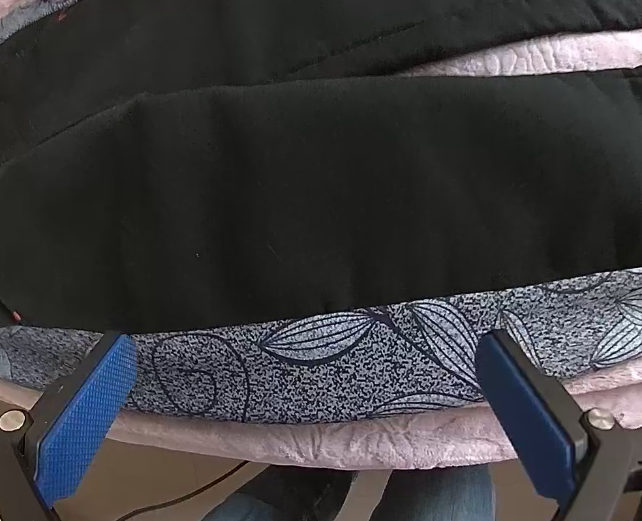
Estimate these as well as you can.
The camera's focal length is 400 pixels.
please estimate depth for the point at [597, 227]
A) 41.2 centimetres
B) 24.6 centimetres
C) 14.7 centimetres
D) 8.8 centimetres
C) 14.7 centimetres
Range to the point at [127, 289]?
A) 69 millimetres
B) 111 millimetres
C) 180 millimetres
C) 180 millimetres
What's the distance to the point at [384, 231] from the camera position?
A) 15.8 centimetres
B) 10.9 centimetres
A) 15.8 centimetres
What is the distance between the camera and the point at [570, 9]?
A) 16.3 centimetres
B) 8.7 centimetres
A) 16.3 centimetres
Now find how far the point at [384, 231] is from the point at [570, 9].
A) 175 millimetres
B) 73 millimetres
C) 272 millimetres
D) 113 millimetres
A) 175 millimetres
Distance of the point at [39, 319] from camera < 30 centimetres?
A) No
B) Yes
B) Yes
